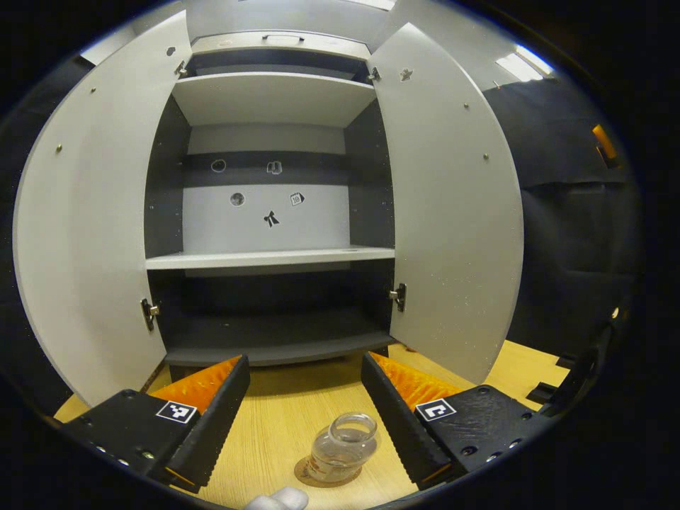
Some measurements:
Q: What's the depth to the surface at (416, 224), in millimetres? Tell me briefly.
A: 358 mm.
Q: Which sits further from the lens, the surface at (479, 164) or the surface at (435, 228)? Tell me briefly.
A: The surface at (435, 228), it's more distant.
Q: Tell me the distance from the viewpoint to the surface at (377, 375). I need it in millimetres. Tell me briefly.
A: About 117 mm.
Q: How far is the surface at (467, 188) from where the picture was taken, in millimetres? Tell me briefly.
A: It's 252 mm away.
Q: The surface at (286, 132) and the surface at (416, 224): distance, in millimetres? Tell me briefly.
A: Somewhere around 478 mm.
Q: Is it the surface at (236, 421) or the surface at (286, 132) that's farther from the camera? Tell me briefly.
A: The surface at (286, 132), it's more distant.
